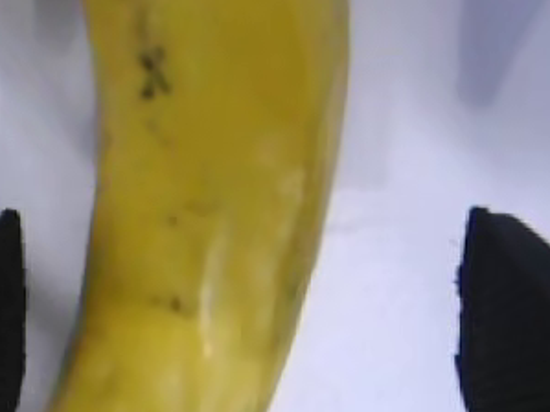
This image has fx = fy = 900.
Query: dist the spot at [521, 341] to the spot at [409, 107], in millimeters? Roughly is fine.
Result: 56
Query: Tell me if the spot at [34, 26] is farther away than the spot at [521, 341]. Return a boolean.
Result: True
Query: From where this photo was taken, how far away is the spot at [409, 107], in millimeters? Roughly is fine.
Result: 148
